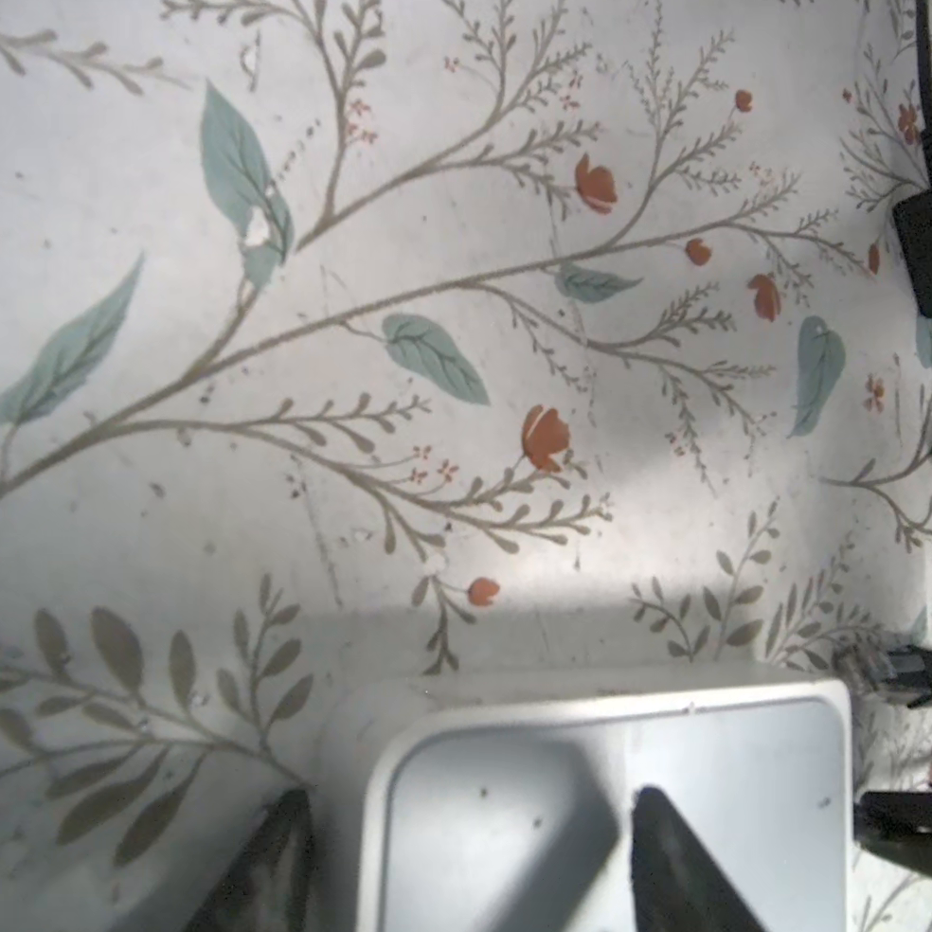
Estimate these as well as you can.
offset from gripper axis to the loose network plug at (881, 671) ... right: 11.1 centimeters; down: 3.6 centimeters
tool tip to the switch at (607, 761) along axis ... 0.7 centimeters
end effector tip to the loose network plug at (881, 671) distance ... 13.4 centimeters
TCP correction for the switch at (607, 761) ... right: 2.2 centimeters; up: 0.5 centimeters
